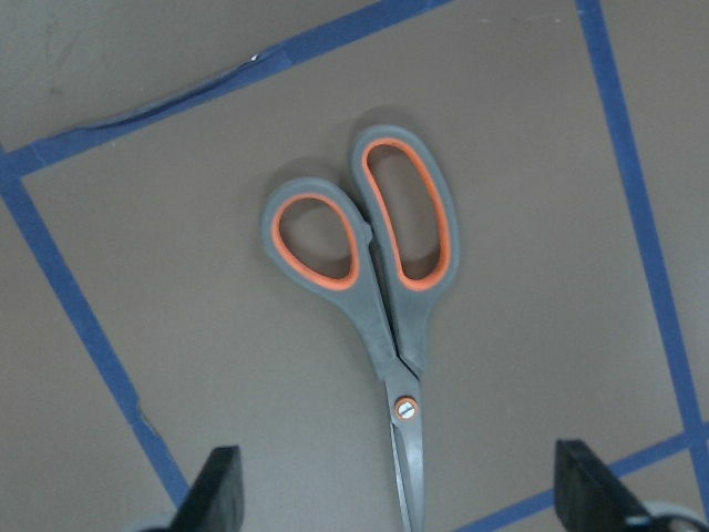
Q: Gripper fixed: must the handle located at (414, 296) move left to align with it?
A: yes
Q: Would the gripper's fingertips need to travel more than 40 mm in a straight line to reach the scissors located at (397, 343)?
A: yes
